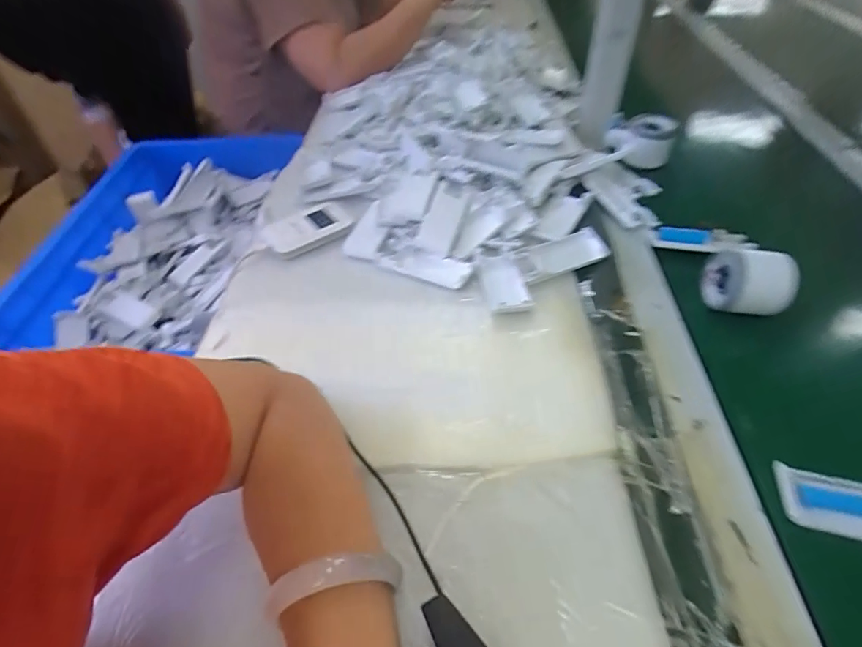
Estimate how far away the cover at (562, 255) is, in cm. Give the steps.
Opposite edges: (521, 271), (604, 242)
Physical size ≈ 9.2 cm
Size in pixels = √((604 - 521)² + (271 - 242)²) = 88 px
Focal length ≈ 460 px
Depth = focal length × physical size / size in pixels = 460 × 9.2 / 88 = 48.1 cm
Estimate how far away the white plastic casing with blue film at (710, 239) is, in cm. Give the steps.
Opposite edges: (649, 237), (756, 244)
Physical size ≈ 11.8 cm
Size in pixels = √((756 - 649)² + (244 - 237)²) = 107 px
Depth = focal length × physical size / size in pixels = 460 × 11.8 / 107 = 50.7 cm
